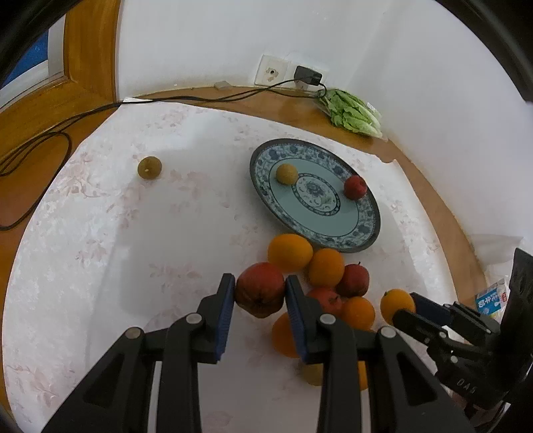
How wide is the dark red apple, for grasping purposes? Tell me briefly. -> 0.027 m wide.
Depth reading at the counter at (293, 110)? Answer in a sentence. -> It's 0.400 m away.
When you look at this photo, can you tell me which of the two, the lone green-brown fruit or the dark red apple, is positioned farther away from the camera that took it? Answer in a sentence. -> The lone green-brown fruit lies farther out.
